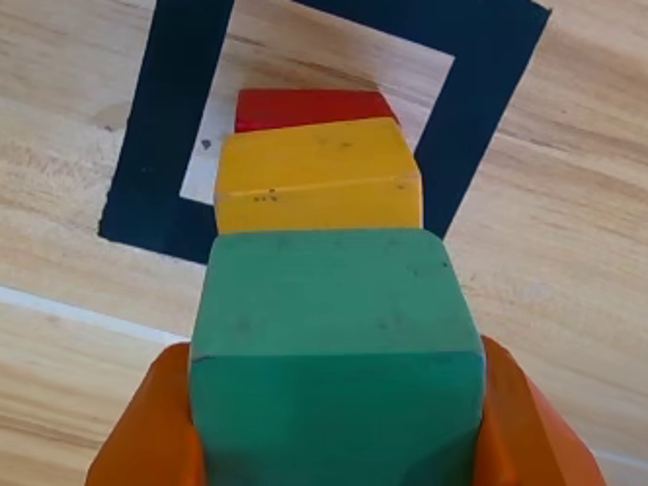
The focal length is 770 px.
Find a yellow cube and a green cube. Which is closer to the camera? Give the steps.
Yellow cube: pixel (348, 174), depth ≈ 15.0 cm
Green cube: pixel (334, 350), depth ≈ 10.9 cm
Comparison: 10.9 < 15.0
Closer to the camera: green cube
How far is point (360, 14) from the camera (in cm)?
20.8
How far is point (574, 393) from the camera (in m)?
0.27
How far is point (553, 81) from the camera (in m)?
0.22
